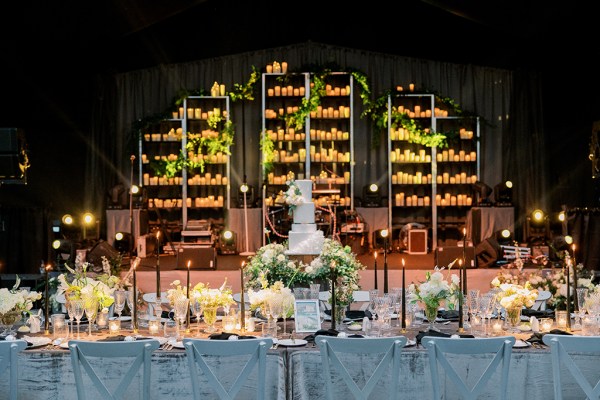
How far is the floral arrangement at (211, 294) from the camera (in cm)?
471.9
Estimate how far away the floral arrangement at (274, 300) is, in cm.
460.5
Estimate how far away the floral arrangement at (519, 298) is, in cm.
469.9
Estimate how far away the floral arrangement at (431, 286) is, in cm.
477.3
